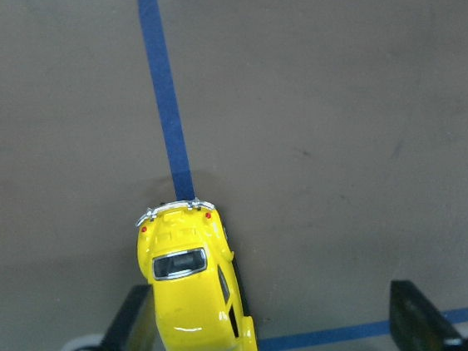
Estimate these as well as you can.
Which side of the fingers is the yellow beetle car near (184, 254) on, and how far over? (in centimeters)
left 3.8 cm
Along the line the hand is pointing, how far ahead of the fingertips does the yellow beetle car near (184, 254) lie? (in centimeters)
~2.3 cm
